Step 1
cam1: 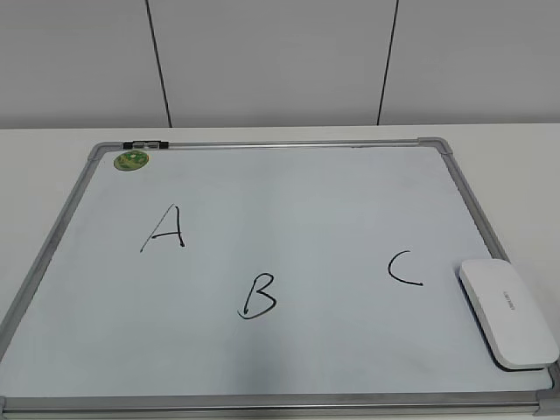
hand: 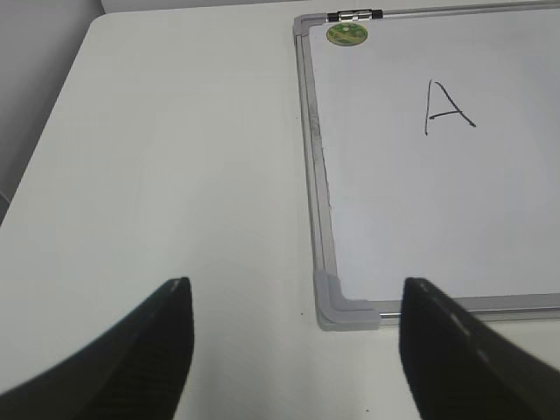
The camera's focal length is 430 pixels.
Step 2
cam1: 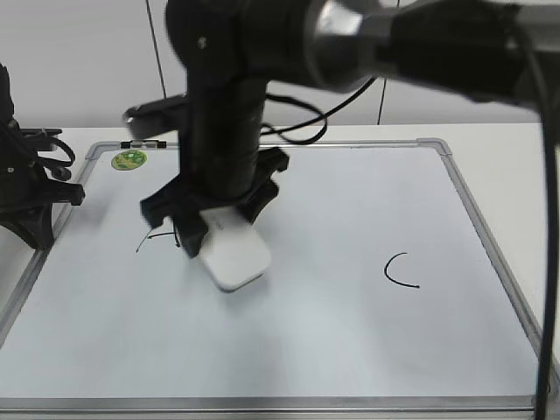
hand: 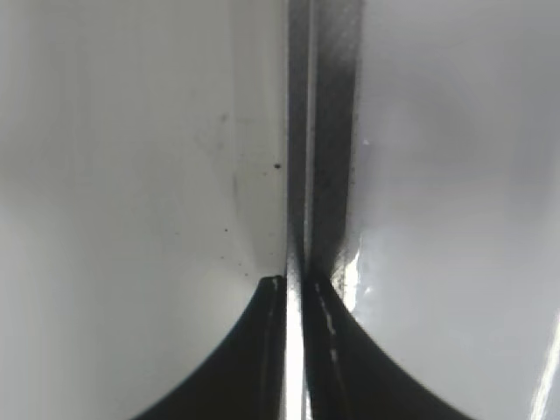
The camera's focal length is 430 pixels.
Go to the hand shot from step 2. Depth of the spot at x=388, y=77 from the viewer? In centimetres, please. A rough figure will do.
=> 10
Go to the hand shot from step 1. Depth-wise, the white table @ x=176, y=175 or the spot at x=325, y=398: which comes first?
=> spot at x=325, y=398
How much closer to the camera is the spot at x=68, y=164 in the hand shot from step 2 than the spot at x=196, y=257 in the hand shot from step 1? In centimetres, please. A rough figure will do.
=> 28
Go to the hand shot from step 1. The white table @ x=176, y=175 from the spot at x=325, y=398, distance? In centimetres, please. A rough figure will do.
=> 26
